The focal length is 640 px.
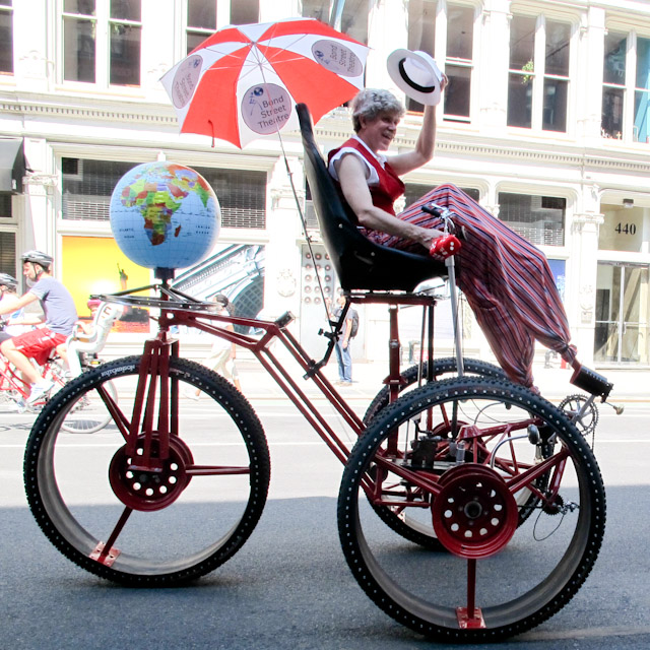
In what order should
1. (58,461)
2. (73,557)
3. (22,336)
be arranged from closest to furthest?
(73,557) → (58,461) → (22,336)

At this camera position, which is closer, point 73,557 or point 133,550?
point 73,557

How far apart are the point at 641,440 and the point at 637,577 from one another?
15.9 ft

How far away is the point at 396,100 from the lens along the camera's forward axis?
9.62 ft

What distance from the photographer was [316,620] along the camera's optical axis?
2.58 metres

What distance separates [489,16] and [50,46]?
1054cm

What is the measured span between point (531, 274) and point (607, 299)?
16.7 meters

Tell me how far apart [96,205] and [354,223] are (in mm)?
12967

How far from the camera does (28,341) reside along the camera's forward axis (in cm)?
741

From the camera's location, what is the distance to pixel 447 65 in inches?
651

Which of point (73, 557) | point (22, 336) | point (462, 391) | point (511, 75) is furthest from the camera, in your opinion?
point (511, 75)

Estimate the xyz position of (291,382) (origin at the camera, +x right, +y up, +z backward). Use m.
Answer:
(-0.14, -0.25, -2.81)

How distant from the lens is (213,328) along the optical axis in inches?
109

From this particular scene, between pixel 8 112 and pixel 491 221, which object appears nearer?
pixel 491 221

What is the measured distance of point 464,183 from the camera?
1641 centimetres

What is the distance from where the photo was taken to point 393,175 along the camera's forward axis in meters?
2.93

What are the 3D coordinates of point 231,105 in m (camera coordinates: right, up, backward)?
(-0.48, 1.13, -3.29)

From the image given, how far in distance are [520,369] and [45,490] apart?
6.78ft

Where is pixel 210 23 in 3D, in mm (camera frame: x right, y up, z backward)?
(-2669, 7034, -14961)

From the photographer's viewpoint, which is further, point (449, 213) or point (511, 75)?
point (511, 75)

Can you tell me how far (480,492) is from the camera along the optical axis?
238 centimetres

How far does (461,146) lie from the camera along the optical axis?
16125mm

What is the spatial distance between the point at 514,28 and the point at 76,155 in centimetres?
1159
